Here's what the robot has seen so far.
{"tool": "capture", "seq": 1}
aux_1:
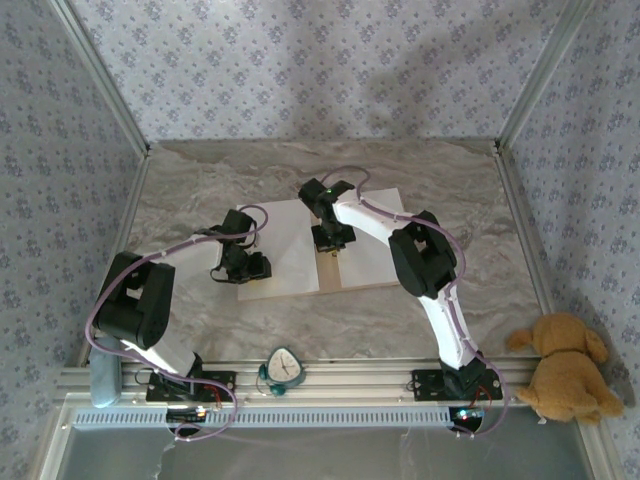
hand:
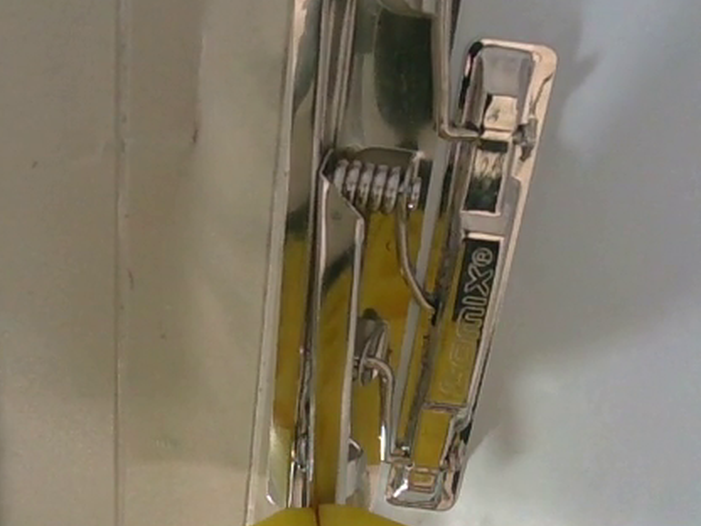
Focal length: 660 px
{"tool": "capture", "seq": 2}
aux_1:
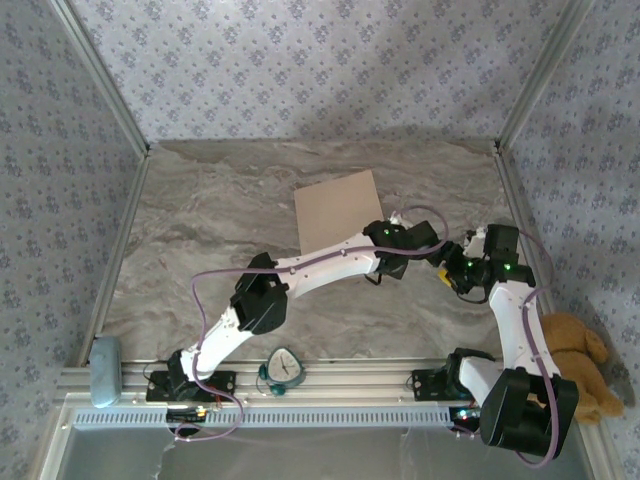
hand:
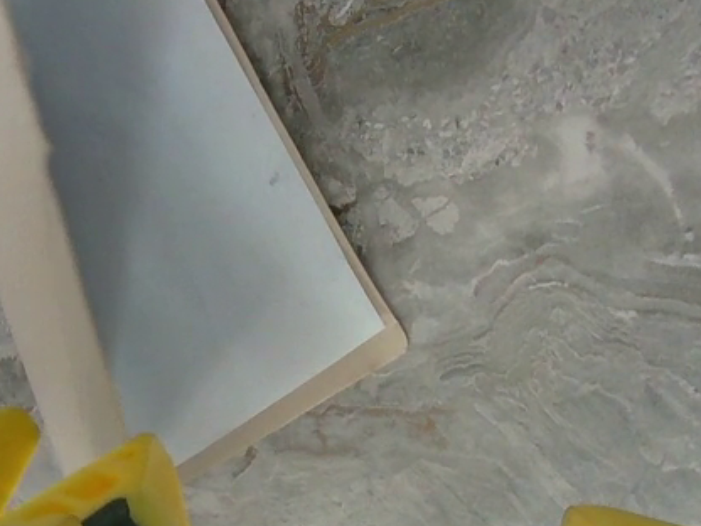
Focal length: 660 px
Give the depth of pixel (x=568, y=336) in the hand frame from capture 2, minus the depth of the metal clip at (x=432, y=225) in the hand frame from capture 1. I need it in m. 0.101 m
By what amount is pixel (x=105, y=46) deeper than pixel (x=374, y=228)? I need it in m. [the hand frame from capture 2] 0.091 m
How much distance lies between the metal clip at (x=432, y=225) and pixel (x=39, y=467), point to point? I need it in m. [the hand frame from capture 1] 0.068 m
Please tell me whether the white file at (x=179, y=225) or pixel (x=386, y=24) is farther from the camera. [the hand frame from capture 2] the white file at (x=179, y=225)
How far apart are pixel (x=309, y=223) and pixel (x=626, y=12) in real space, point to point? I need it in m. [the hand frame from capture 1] 0.046 m
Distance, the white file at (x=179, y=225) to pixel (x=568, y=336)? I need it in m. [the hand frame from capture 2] 0.178 m
